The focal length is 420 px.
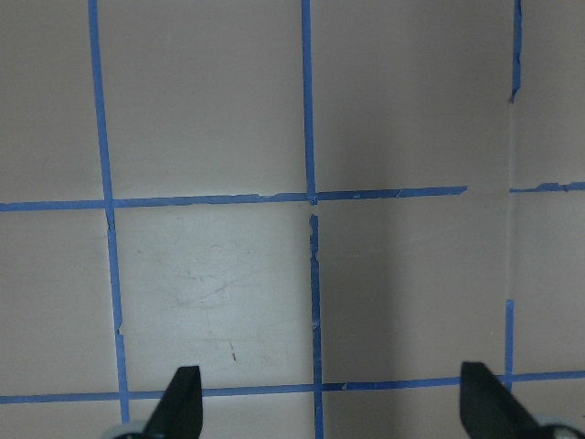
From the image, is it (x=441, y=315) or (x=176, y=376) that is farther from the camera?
(x=441, y=315)

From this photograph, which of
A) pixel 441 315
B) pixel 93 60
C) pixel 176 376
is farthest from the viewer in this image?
pixel 441 315

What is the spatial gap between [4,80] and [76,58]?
0.088 m

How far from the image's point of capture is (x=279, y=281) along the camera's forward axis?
20.30 inches

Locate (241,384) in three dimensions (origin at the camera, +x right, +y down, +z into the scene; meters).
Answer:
(-0.069, 0.208, 0.529)

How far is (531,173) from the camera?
50.9 cm

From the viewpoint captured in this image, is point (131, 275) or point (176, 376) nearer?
point (176, 376)

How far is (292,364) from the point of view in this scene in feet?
1.732

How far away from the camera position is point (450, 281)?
52.1 centimetres

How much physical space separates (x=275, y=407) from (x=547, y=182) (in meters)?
0.434

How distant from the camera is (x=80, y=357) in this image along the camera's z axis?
52.0 centimetres

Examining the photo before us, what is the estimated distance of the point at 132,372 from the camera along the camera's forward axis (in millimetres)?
524

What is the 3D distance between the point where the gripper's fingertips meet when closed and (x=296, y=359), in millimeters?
385

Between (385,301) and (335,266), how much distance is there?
0.076 m

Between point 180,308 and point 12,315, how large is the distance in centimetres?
20.4

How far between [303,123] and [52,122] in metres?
0.291

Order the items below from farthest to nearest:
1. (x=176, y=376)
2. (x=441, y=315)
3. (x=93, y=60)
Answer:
(x=441, y=315) > (x=93, y=60) > (x=176, y=376)

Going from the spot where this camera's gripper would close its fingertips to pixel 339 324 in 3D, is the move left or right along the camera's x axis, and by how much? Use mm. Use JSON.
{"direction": "right", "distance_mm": 41}

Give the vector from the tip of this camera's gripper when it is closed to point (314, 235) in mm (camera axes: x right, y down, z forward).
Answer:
(10, -38, 350)

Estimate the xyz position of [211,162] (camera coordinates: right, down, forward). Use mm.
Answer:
(-100, -66, 498)

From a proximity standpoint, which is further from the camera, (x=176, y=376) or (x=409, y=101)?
(x=409, y=101)

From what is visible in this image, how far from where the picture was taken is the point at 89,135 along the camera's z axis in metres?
0.491

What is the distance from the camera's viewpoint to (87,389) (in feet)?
1.723

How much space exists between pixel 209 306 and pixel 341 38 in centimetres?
35.3

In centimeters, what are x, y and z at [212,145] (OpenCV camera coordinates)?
(-9.8, -8.5, 49.6)

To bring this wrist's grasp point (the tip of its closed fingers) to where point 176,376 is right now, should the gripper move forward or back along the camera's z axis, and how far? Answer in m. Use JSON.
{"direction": "back", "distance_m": 0.023}

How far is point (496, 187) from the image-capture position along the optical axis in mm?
510
